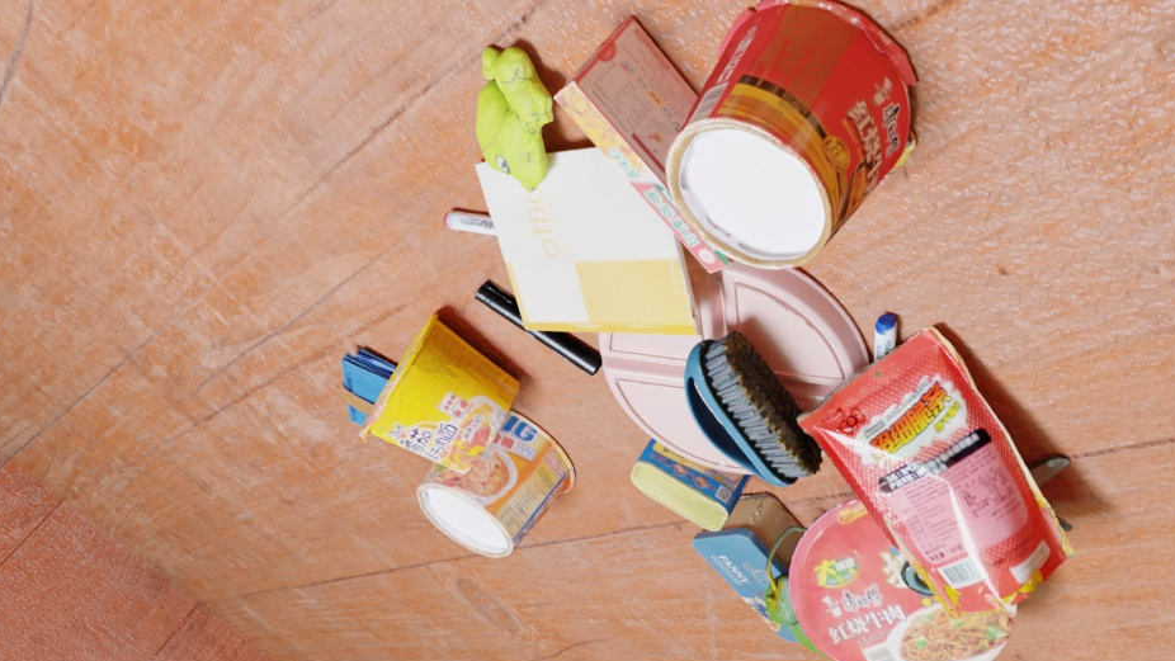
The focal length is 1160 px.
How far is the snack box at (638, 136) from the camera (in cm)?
77.3
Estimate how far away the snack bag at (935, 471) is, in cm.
87.4
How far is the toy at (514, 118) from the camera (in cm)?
85.3
